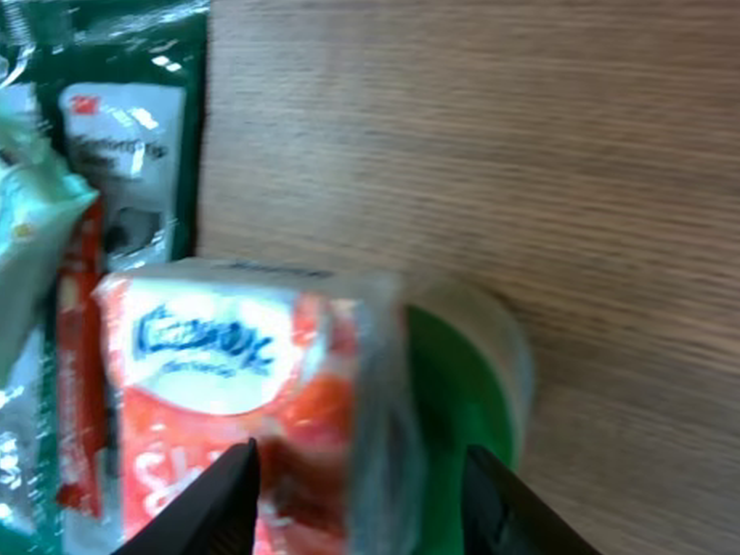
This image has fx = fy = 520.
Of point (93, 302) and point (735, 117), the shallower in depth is point (735, 117).
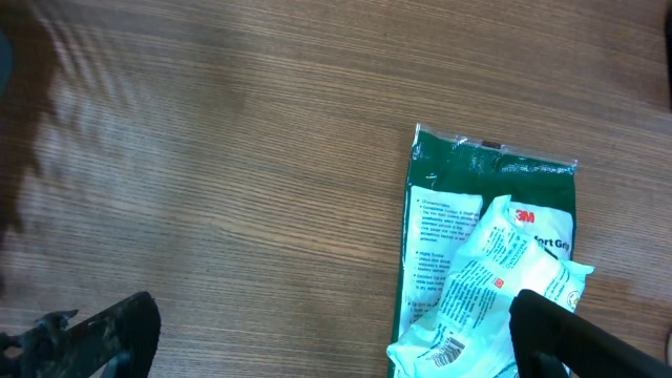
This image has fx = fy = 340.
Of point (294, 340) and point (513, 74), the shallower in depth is point (294, 340).
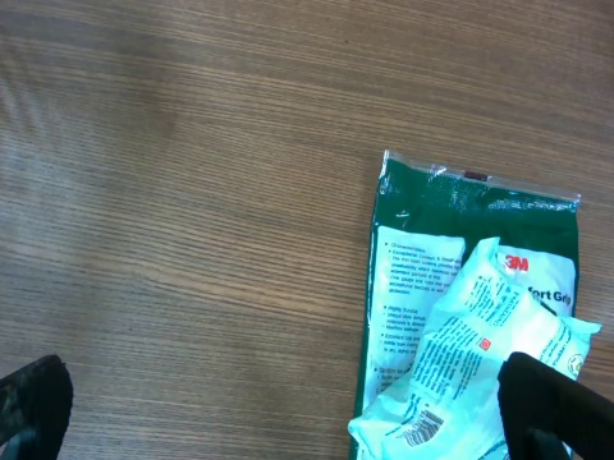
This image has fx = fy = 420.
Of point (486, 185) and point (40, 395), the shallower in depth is point (40, 395).
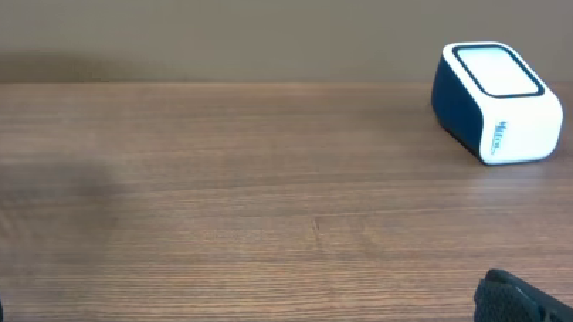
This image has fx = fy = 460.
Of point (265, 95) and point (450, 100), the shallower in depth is point (450, 100).
